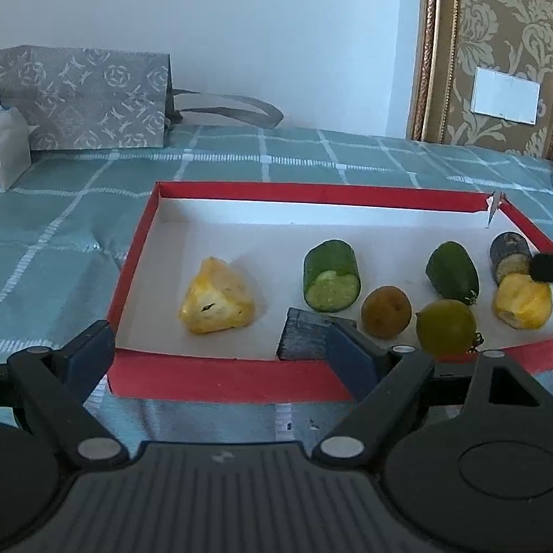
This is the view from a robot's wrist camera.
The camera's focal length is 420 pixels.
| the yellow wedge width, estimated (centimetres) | 4.0 |
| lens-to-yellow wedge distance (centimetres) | 20.8 |
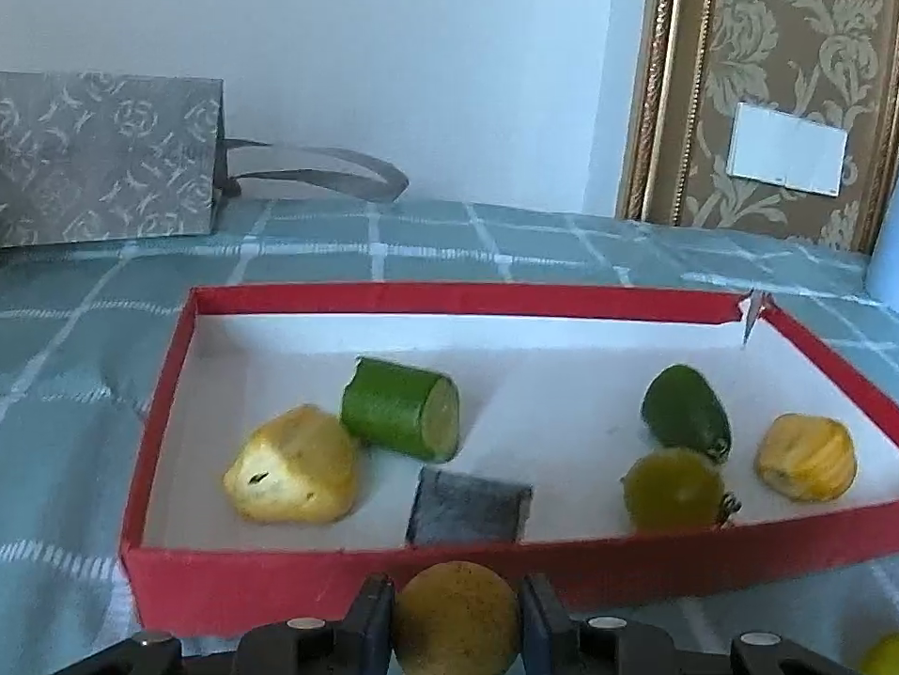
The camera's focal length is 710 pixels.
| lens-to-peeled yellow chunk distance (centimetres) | 21.3 |
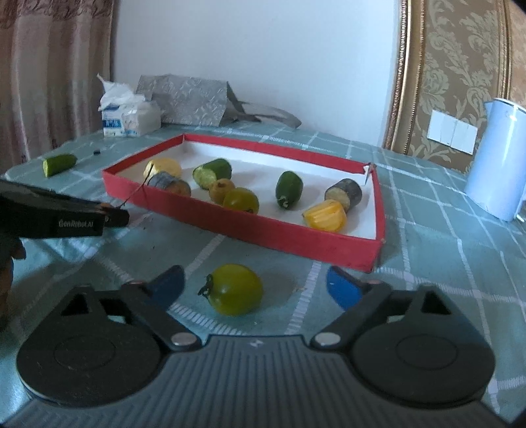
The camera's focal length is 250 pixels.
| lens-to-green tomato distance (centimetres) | 14.1 |
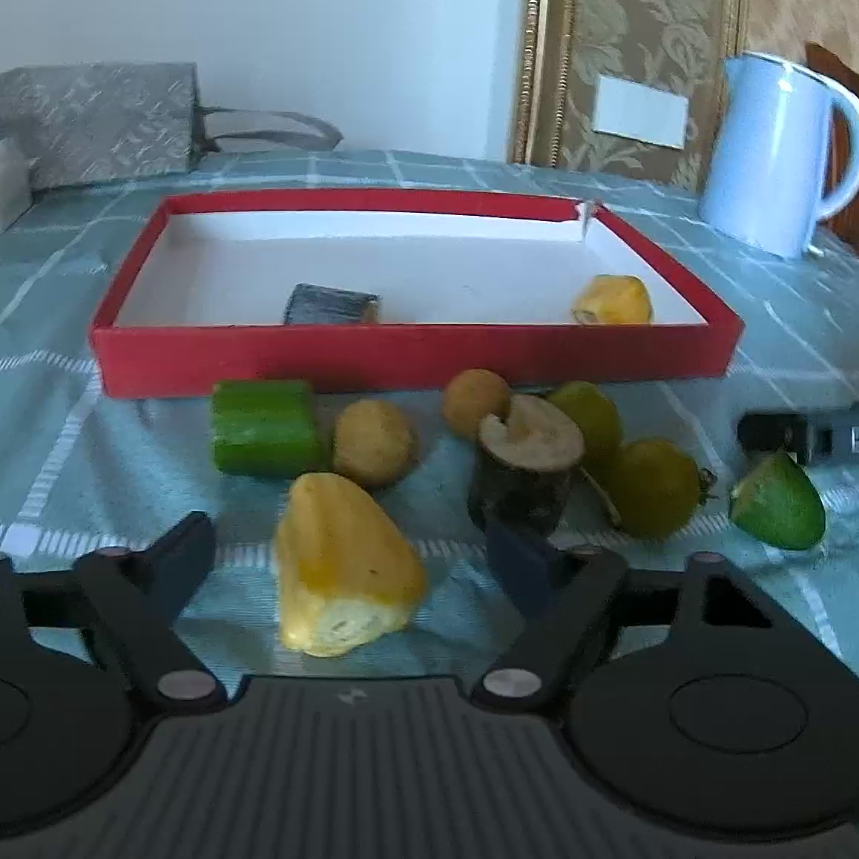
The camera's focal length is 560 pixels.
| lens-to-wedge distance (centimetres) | 12.6 |
